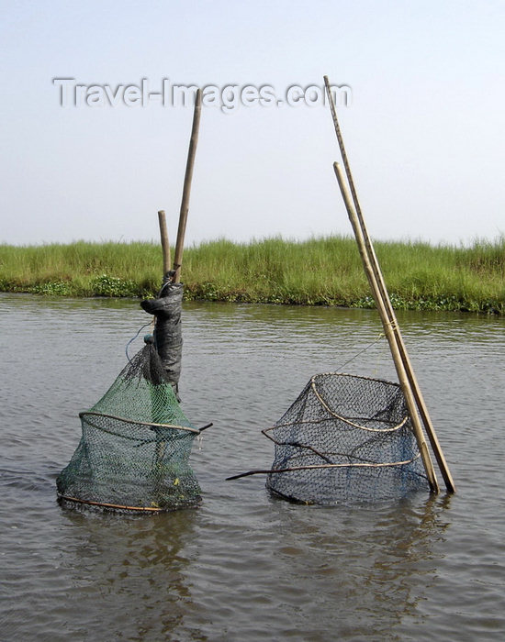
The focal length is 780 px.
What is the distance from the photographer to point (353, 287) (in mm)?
16938

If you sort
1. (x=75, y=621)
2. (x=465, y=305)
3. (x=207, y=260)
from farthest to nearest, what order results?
1. (x=207, y=260)
2. (x=465, y=305)
3. (x=75, y=621)

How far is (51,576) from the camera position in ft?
12.0

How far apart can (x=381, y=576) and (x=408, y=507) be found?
3.20ft

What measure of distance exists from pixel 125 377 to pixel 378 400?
6.04ft

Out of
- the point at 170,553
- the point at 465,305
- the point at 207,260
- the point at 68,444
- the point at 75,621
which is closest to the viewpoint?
the point at 75,621

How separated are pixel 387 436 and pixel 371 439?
0.36 feet

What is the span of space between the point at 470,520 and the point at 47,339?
8.45m

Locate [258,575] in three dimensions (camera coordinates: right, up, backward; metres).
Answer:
(0.03, -1.22, -3.72)

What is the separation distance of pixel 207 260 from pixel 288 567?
16573mm

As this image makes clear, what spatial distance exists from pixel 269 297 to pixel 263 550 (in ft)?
45.7

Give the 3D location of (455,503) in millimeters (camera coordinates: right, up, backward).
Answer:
(1235, -1112, -4734)

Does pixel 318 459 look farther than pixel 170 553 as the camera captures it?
Yes

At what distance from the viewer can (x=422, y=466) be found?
518cm

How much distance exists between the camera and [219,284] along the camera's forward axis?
18.3 m

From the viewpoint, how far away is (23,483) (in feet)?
16.2

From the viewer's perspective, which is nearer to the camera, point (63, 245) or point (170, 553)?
point (170, 553)

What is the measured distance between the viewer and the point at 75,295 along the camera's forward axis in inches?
777

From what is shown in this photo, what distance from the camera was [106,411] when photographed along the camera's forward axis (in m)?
4.65

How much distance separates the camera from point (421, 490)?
497 centimetres

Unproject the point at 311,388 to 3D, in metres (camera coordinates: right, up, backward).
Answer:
(0.39, -0.45, -5.18)

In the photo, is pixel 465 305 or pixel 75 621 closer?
pixel 75 621

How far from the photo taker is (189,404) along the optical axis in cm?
745
